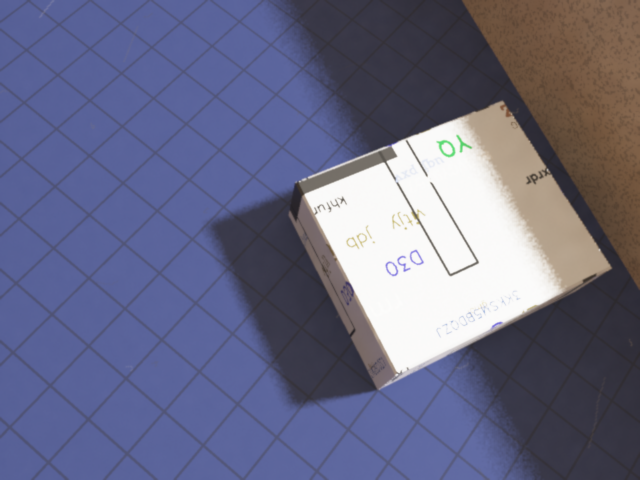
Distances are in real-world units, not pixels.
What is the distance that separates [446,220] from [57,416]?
134 mm

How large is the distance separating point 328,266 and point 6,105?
0.130m

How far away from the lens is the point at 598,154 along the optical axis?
0.786 feet

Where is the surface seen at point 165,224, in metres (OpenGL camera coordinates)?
(-0.053, 0.005, -0.232)

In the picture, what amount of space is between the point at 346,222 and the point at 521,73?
107mm

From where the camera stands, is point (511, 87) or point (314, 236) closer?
point (314, 236)

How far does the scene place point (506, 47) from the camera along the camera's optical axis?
0.876 feet

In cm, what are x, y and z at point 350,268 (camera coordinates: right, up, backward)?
(0.9, -0.9, -20.5)

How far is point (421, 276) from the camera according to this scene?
207 millimetres

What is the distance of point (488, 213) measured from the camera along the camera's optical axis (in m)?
0.217

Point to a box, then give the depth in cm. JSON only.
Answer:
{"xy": [442, 240], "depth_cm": 21.2}

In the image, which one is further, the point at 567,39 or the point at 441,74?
the point at 441,74

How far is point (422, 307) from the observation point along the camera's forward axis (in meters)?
0.203

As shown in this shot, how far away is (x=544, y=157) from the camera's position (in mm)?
261

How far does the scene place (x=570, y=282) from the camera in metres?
0.212

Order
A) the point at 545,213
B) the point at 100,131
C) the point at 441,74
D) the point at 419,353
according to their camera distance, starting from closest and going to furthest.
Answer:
the point at 419,353, the point at 545,213, the point at 100,131, the point at 441,74

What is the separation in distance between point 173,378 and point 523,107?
0.168m

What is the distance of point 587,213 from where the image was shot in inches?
9.99
